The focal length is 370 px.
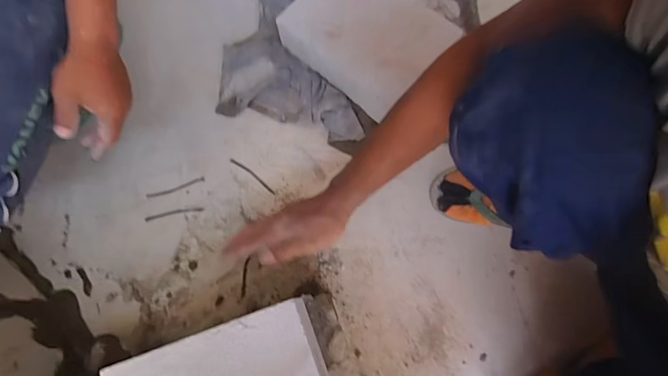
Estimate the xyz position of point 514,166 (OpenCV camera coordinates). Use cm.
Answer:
(12.5, -1.5, 25.5)

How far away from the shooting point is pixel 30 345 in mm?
516

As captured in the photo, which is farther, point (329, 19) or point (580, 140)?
point (329, 19)

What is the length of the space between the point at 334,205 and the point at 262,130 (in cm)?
27.4

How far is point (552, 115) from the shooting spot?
9.28 inches

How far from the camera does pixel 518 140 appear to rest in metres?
0.244

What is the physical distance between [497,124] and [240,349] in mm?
305

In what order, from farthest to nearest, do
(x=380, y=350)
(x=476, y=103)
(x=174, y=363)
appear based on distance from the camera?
(x=380, y=350), (x=174, y=363), (x=476, y=103)

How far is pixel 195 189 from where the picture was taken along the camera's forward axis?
2.149 feet

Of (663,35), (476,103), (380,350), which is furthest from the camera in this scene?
(380,350)

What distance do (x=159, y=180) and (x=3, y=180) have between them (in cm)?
23.1

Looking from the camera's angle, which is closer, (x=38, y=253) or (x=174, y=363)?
(x=174, y=363)

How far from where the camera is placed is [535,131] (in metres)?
0.239

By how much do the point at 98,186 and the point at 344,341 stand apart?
0.517 metres

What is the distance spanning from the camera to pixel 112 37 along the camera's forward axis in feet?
1.521

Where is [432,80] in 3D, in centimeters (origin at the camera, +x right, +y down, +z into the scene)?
(11.4, -12.5, 43.1)

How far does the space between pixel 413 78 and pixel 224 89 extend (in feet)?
1.131

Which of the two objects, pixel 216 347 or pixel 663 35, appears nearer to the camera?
pixel 663 35

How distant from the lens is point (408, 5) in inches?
25.81

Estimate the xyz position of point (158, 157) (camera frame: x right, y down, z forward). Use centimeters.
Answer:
(-31.3, -5.5, 66.3)

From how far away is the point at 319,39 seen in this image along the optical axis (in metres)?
0.639

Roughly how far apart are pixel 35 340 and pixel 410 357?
1.811ft

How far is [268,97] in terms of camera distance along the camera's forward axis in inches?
27.18
